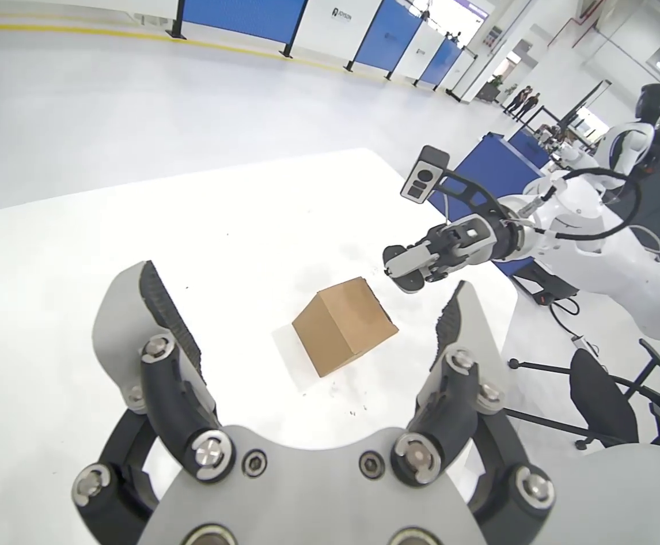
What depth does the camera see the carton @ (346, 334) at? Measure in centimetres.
30 cm
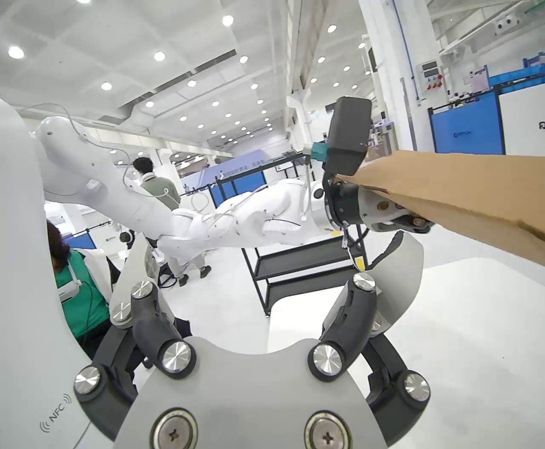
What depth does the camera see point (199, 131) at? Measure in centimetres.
594 cm
